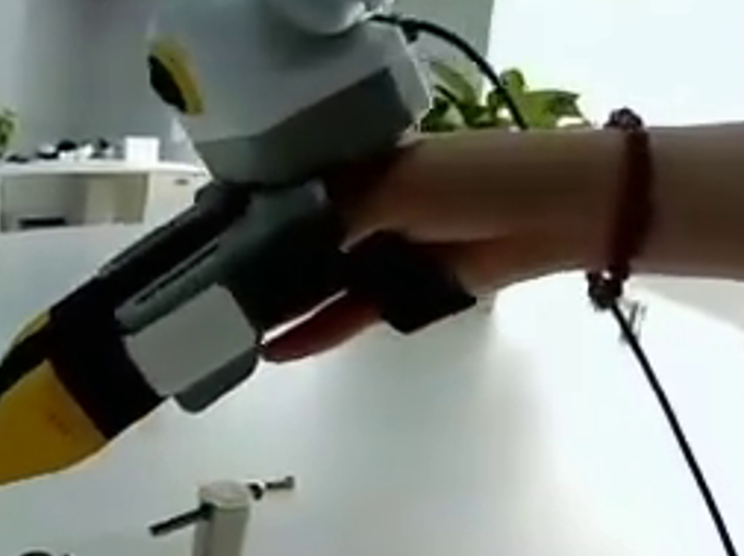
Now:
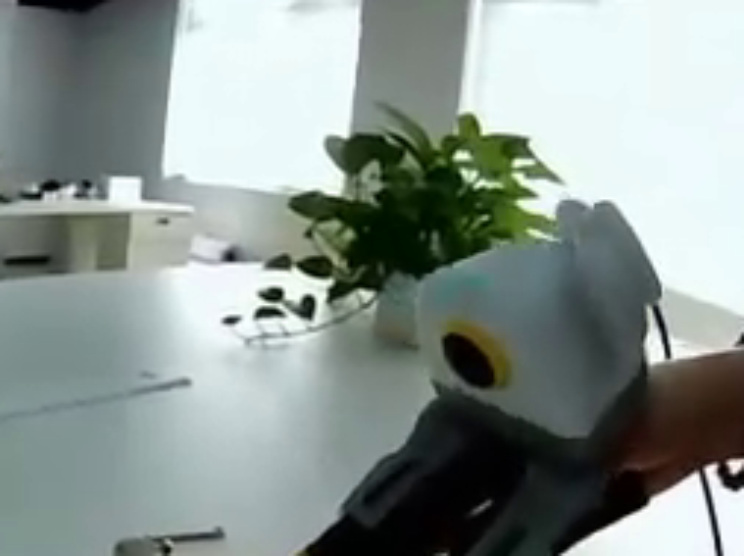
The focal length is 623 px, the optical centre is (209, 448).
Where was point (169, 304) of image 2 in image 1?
hidden
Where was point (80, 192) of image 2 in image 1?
[97, 153]
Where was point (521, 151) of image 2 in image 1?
[568, 109]
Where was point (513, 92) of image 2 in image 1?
[539, 60]
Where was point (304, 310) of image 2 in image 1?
hidden
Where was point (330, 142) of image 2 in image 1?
hidden
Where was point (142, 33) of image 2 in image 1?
out of view
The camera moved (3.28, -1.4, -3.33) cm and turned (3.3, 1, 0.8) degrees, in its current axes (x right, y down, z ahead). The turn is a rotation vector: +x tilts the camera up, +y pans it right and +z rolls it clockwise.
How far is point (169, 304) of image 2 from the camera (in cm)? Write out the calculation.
In image 1: hidden, so can't triangulate
Estimated depth ≈ 100.1 cm
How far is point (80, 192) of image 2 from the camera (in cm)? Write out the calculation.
In image 1: (97, 153)
Lens distortion: too large to triangulate
Estimated depth ≈ 366.8 cm
